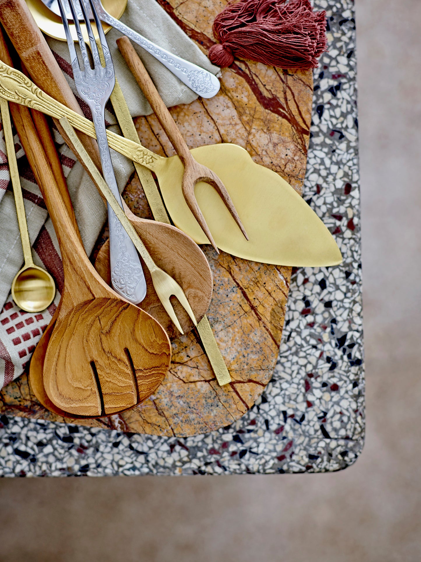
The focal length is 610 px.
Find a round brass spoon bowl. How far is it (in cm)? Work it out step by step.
Location: (33, 289)
Edge pixels: (30, 264), (36, 312)
Apparent size = sqrt((36 - 30)^2 + (312 - 264)^2) = 48 px
Physical size ≈ 3.2 cm
Depth = focal length * physical size / apparent size = 610 * 3.2 / 48 = 40.7 cm
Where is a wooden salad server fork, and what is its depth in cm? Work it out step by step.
Location: (93, 321)
Edge pixels: (22, 108), (121, 409)
Apparent size = sqrt((121 - 22)^2 + (409 - 108)^2) = 317 px
Physical size ≈ 20.1 cm
Depth = focal length * physical size / apparent size = 610 * 20.1 / 317 = 38.7 cm
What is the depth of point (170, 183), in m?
0.397
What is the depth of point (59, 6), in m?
0.374
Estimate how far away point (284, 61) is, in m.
0.408
